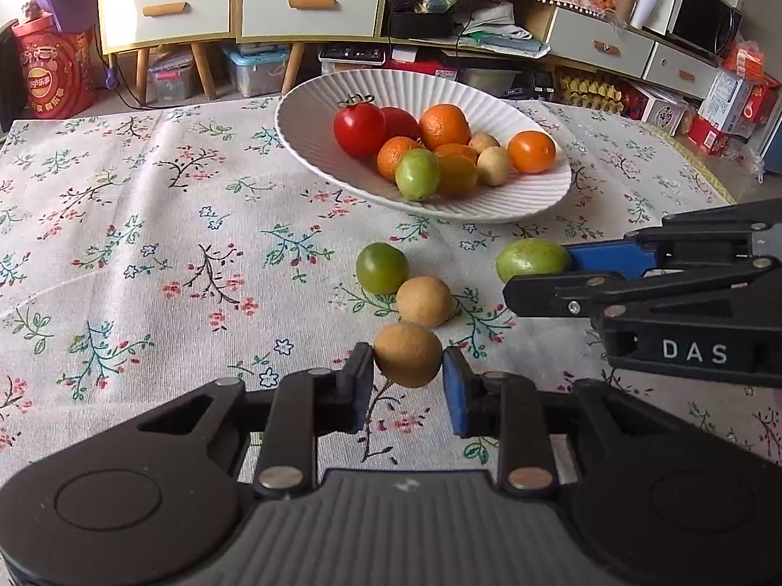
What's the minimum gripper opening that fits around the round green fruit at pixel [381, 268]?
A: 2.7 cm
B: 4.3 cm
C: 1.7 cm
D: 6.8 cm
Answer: A
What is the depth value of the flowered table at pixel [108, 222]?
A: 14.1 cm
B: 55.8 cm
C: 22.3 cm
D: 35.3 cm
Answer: C
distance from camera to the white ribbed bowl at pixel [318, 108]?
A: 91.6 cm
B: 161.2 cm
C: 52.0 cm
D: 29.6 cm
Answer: D
